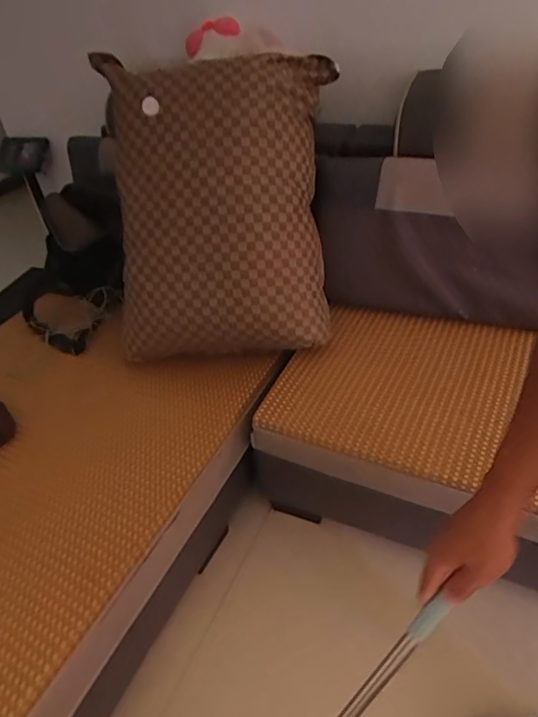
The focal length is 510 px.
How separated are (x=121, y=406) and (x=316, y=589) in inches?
26.22

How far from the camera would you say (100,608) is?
87.3cm

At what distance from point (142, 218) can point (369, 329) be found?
63.6cm

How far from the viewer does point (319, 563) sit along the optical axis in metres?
1.32

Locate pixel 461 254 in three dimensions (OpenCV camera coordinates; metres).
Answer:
(0.485, -0.263, 1.286)

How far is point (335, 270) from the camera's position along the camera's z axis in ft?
4.45

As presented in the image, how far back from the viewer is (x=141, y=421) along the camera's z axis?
1.22 m

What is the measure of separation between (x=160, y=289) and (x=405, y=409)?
637mm

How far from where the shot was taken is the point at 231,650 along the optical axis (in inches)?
47.11

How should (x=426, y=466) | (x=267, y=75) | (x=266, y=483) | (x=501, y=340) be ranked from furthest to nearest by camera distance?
(x=266, y=483)
(x=501, y=340)
(x=267, y=75)
(x=426, y=466)

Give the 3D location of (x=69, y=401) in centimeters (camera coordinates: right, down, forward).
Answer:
(-50.6, 11.0, 129.4)

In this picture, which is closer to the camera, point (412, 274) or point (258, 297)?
point (258, 297)

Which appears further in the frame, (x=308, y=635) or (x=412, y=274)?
(x=412, y=274)

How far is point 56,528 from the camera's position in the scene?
3.275ft

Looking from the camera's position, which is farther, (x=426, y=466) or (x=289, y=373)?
(x=289, y=373)

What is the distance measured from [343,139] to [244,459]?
0.95 m

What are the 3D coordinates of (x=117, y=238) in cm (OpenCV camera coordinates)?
(-43.9, -34.8, 147.9)

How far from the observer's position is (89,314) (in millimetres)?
1584

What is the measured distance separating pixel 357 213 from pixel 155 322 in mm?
584

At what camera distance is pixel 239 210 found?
1.12 meters

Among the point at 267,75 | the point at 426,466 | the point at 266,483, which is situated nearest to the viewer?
the point at 426,466

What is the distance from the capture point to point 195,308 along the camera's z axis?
1212mm

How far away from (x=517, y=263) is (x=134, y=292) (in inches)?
36.92
